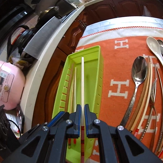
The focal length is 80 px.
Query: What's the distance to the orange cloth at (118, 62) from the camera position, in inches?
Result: 7.3 in
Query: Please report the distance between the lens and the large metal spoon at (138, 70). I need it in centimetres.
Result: 13.3 cm
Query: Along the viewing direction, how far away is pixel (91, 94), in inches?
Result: 7.7 in
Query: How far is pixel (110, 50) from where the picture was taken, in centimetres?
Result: 21.5 cm
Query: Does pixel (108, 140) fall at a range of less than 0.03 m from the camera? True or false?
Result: False
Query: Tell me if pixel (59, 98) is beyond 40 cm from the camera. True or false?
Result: False
